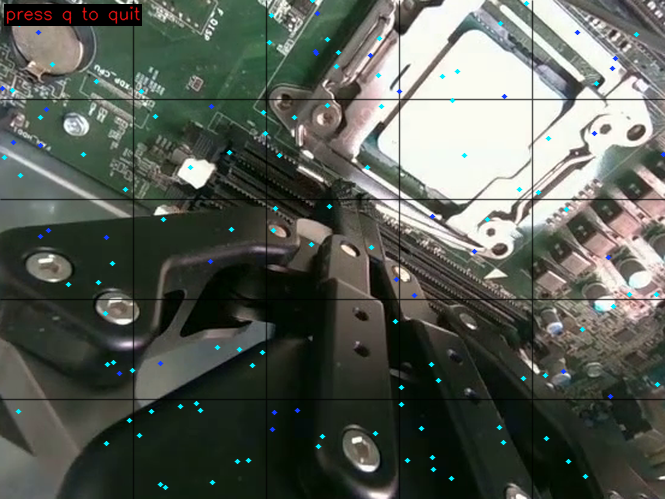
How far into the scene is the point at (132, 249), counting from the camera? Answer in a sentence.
The distance from the camera to the point at (132, 249) comes out to 8.1 cm.
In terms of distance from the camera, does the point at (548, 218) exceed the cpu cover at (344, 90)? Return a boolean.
true
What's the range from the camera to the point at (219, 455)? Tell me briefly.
The scene depth at the point at (219, 455) is 6.1 cm.
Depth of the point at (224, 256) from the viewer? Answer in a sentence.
Looking through the camera, the point at (224, 256) is about 9.5 cm away.
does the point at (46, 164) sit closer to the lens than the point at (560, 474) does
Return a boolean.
false
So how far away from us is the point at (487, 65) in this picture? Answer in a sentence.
Seen from the camera, the point at (487, 65) lies at a depth of 13.2 cm.
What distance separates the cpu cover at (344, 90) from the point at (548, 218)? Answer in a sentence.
From the cpu cover at (344, 90) to the point at (548, 218) it is 8.6 cm.
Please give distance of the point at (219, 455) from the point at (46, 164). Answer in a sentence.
A string stretched from the point at (219, 455) to the point at (46, 164) would measure 13.8 cm.
